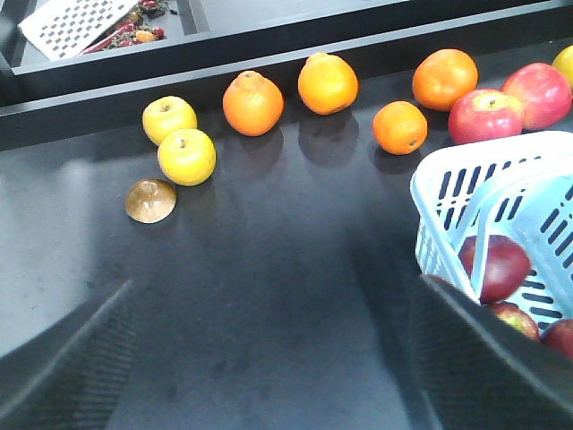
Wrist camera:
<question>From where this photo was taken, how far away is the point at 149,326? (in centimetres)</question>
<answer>52.6</answer>
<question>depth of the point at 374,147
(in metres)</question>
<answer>0.683</answer>
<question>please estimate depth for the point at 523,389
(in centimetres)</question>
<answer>7.3</answer>
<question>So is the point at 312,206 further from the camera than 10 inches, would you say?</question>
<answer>Yes</answer>
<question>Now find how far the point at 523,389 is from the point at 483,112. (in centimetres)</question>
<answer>59.1</answer>
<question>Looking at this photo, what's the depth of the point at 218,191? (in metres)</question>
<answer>0.651</answer>
